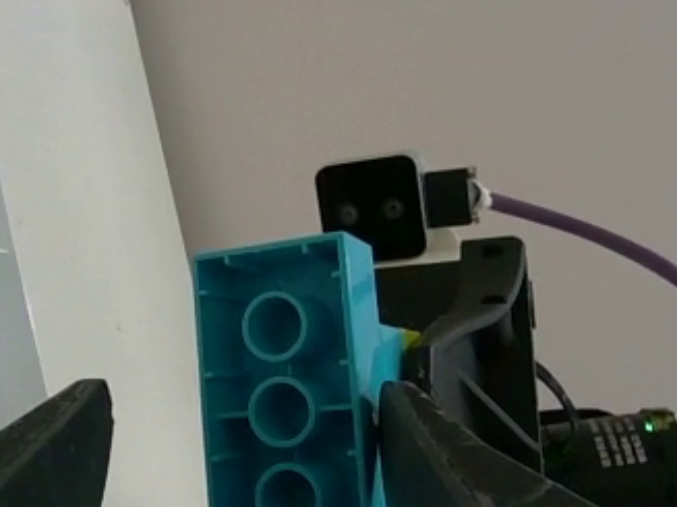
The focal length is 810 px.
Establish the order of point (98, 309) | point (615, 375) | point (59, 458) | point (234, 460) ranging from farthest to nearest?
point (615, 375) > point (98, 309) > point (234, 460) > point (59, 458)

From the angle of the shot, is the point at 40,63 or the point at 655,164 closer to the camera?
the point at 40,63

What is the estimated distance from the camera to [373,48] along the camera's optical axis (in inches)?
32.30

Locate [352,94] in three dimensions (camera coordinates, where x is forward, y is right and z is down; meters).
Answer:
(0.818, 0.013, -0.157)

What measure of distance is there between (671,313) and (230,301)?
663 millimetres

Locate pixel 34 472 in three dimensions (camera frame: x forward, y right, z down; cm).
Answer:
(10.0, -3.9, 2.8)

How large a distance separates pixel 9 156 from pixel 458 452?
47.9 centimetres

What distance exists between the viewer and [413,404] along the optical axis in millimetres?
128

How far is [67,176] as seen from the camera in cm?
58.9

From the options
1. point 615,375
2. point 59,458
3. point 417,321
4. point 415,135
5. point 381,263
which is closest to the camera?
point 59,458

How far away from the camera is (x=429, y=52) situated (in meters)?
0.809

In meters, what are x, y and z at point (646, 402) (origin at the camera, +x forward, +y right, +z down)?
(0.730, 0.274, 0.134)

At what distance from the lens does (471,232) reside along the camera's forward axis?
0.772m

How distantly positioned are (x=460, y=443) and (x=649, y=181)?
0.703 m

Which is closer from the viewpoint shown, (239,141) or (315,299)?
(315,299)

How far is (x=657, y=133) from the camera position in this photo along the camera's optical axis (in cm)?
76.0

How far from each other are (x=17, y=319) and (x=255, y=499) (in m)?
0.314

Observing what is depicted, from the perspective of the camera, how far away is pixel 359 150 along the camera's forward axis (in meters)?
0.809

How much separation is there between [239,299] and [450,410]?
7.0cm

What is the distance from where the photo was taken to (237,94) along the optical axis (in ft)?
2.764

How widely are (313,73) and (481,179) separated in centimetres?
20.0

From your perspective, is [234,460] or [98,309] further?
[98,309]

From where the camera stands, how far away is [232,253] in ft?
0.510
